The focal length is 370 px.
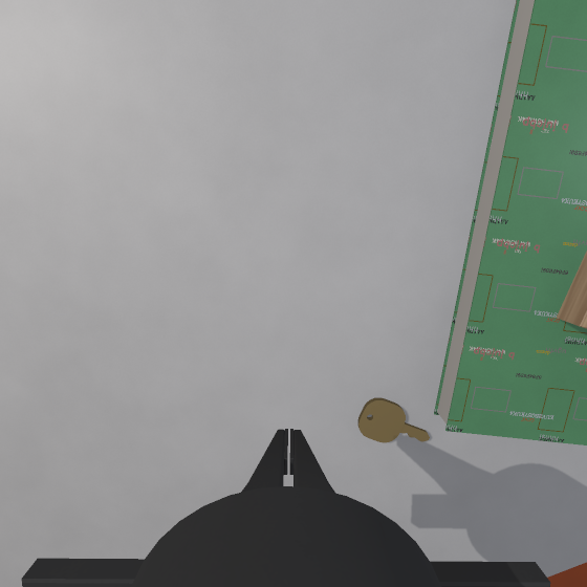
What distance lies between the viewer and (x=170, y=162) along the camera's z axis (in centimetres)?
20.9

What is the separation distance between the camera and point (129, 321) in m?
0.23

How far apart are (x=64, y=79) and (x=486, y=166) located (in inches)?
9.32

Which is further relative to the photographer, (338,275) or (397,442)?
(397,442)

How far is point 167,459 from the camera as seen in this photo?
24.5cm

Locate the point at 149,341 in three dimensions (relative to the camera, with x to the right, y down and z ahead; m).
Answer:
(-0.089, 0.030, 0.230)

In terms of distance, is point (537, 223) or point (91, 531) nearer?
point (537, 223)

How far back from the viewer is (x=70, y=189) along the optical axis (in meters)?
0.21

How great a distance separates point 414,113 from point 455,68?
1.20 inches

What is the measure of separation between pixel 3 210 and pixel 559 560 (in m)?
0.43

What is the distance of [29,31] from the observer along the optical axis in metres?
0.20

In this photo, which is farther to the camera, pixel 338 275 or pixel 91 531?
pixel 91 531

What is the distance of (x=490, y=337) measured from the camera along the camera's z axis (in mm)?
207

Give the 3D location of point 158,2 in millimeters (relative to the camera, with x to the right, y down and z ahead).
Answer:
(-70, -152, 194)

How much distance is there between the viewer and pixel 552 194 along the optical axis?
19.2 cm

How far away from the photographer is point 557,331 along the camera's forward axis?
20.6 cm

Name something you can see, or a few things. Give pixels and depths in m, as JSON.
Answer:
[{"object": "key", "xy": [387, 421], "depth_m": 0.235}]
